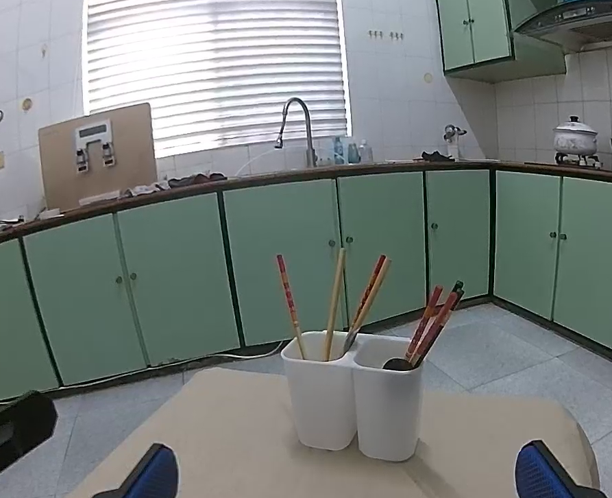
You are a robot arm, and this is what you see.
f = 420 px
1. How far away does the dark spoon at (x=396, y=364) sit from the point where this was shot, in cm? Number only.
39.1
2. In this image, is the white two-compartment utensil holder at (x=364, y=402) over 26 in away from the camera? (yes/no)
No.
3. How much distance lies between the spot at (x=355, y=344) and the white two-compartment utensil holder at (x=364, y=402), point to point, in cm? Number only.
6.6
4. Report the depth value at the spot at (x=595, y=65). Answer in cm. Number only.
177.5
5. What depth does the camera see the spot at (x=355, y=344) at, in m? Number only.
0.448
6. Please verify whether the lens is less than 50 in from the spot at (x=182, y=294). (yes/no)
No.
